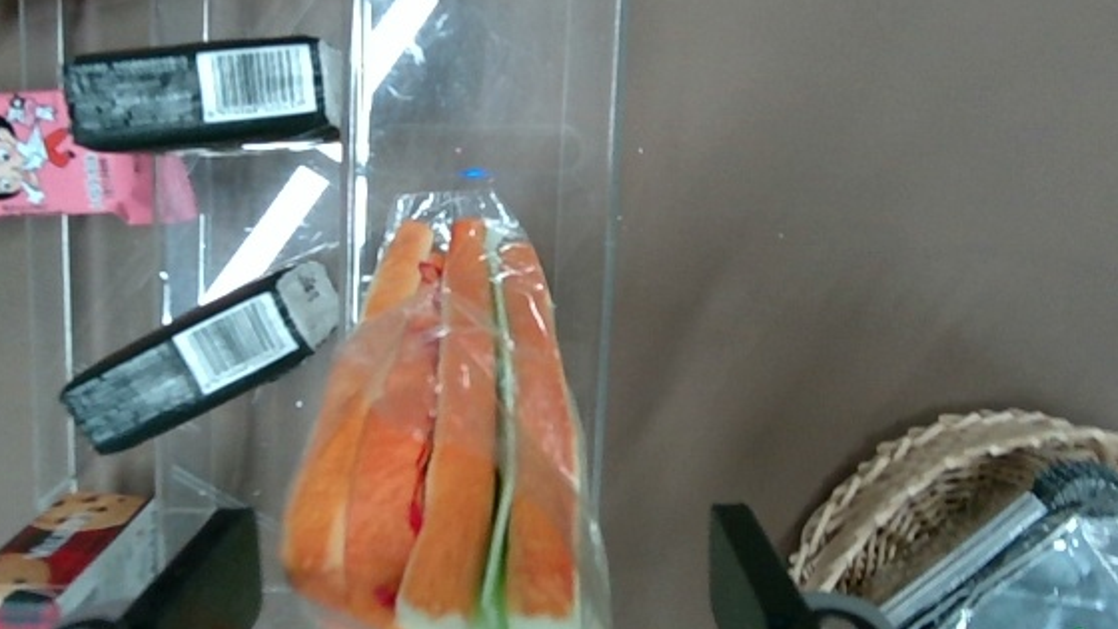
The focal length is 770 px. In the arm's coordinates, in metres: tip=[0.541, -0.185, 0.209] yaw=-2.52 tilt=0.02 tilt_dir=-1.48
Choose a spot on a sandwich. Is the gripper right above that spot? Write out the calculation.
Sandwich: pixel (454, 468)
Spot straight below the gripper: (491, 513)
Offset right in the image ≈ -0.005 m
Offset up in the image ≈ 0.016 m
Image right, in the arm's axes = (cos(yaw), sin(yaw)) = (cos(-2.52), sin(-2.52)) = (-0.813, -0.582)
Image up, in the arm's axes = (-sin(yaw), cos(yaw)) = (0.582, -0.813)
Move = offset right × image right + offset up × image up = -0.005 × (-0.813, -0.582) + 0.016 × (0.582, -0.813) = (0.013, -0.010) m
New position = tip + move = (0.541, -0.185) + (0.013, -0.010) = (0.554, -0.195) m
Distance to move = √(0.013² + (-0.010)²) = 0.016 m
Lined up (within 0.02 m)? 0.016 < 0.02, so yes
